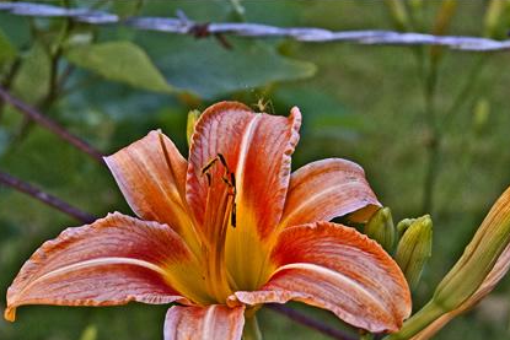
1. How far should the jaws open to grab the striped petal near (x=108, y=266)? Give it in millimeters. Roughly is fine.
24 mm
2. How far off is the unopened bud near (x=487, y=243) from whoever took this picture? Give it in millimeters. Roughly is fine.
338 mm
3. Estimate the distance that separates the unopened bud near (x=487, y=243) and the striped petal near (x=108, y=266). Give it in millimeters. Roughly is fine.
107 mm
